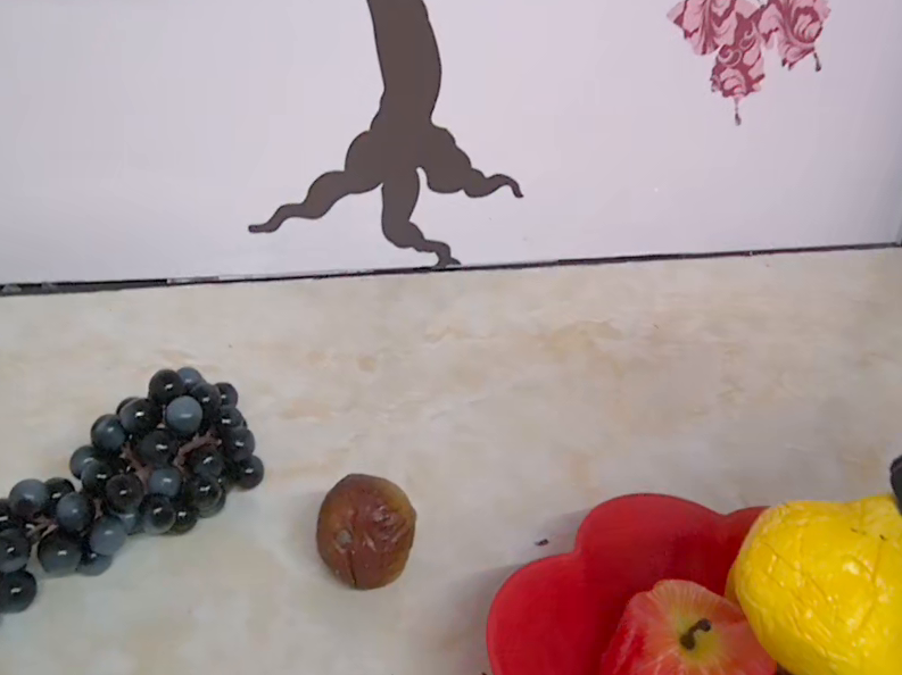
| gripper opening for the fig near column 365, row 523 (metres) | 0.046 |
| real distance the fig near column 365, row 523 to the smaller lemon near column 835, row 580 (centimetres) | 19.9 |
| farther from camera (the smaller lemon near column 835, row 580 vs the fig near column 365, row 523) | fig |
